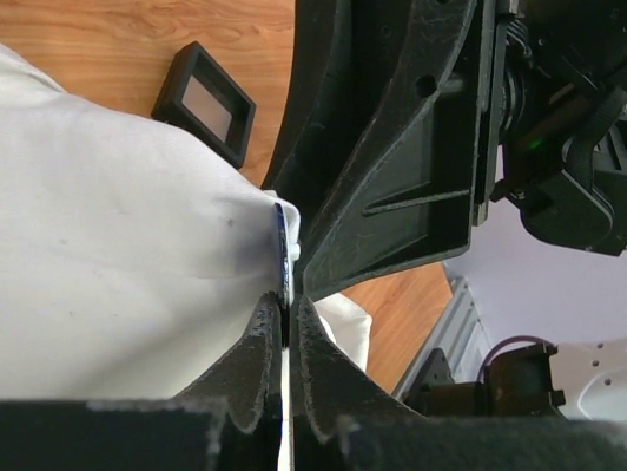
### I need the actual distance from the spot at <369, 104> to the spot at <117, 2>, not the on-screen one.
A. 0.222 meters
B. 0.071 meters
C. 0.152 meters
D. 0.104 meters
A. 0.222 meters

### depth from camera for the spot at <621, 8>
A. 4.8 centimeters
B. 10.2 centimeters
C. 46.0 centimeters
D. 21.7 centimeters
D. 21.7 centimeters

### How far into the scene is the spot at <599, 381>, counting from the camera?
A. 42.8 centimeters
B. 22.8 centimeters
A. 42.8 centimeters

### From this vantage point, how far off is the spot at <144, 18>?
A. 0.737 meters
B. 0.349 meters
B. 0.349 meters

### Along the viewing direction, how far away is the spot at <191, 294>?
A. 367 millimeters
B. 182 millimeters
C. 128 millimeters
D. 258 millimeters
B. 182 millimeters

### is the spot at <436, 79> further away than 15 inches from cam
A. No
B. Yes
A. No

